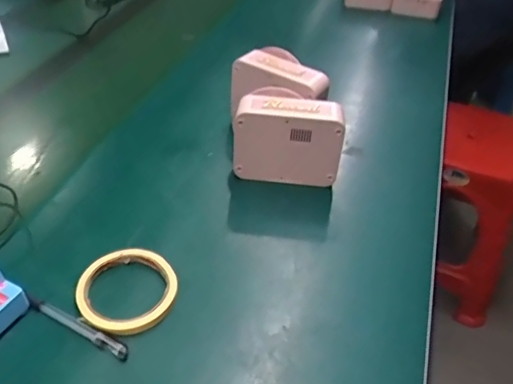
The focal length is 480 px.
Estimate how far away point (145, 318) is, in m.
0.47
